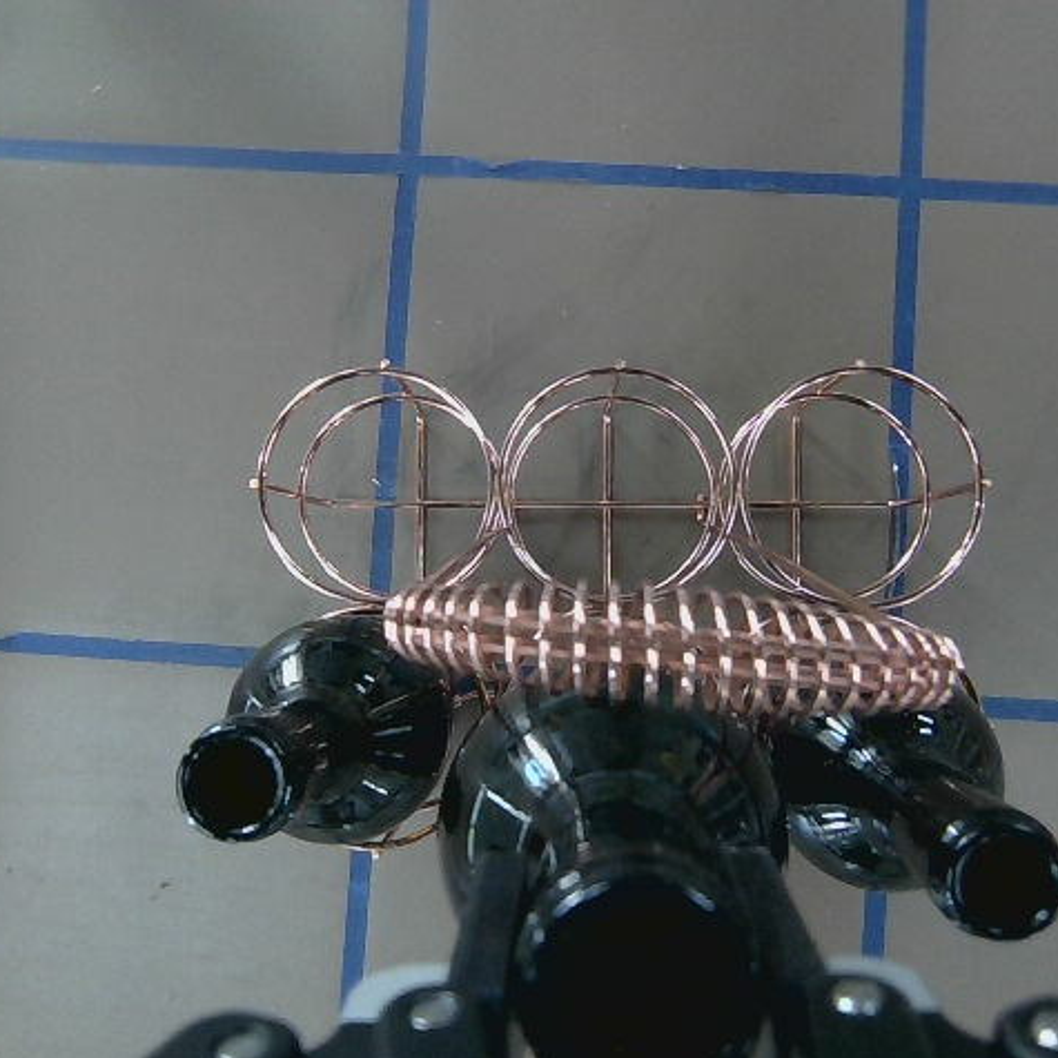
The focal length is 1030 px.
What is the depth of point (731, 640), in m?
0.156
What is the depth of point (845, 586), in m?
0.478
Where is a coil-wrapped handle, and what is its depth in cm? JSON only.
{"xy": [673, 642], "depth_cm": 15.6}
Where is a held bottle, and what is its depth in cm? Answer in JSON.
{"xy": [640, 894], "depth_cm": 11.9}
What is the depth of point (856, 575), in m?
0.477
